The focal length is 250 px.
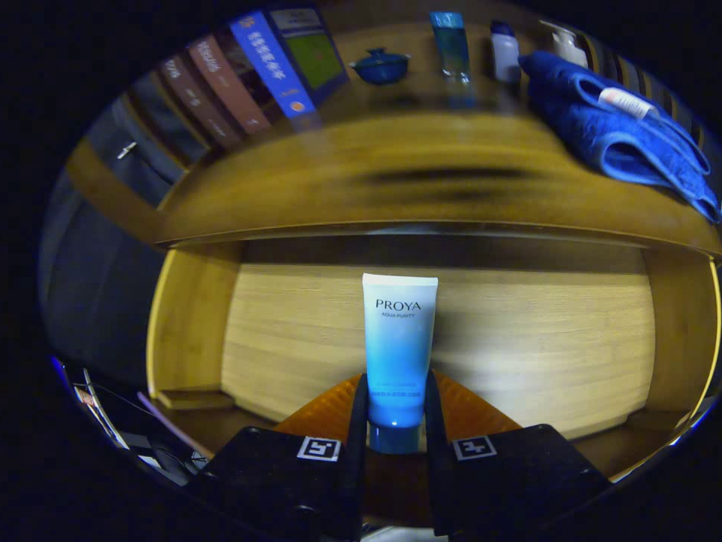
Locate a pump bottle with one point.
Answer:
[568, 45]

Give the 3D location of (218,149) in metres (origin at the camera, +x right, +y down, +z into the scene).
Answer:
(-0.190, -0.177, 0.237)

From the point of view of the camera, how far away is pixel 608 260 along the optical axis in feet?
0.489

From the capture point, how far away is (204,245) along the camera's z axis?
228mm

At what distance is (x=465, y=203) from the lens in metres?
0.100

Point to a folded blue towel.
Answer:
(626, 135)

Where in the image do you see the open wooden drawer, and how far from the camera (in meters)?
(198, 331), 0.223 meters

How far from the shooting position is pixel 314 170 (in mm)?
145

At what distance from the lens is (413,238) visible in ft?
0.734

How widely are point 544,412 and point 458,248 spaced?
0.192m

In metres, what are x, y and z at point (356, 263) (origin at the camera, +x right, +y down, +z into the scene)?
(-0.005, -0.009, 0.233)

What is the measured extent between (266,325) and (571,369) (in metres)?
0.299

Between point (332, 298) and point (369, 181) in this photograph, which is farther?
point (332, 298)

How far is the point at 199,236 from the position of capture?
0.518 feet

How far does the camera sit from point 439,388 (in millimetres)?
106

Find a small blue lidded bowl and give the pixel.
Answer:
(380, 65)

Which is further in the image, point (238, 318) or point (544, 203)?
point (238, 318)

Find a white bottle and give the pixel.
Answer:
(505, 51)

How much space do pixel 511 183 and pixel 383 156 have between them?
0.075 metres

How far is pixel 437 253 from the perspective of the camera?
211mm

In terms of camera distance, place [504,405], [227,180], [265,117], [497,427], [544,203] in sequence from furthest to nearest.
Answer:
[265,117], [227,180], [504,405], [544,203], [497,427]

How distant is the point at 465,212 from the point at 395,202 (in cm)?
3.3

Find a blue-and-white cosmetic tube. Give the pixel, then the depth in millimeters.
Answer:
[398,354], 109 millimeters
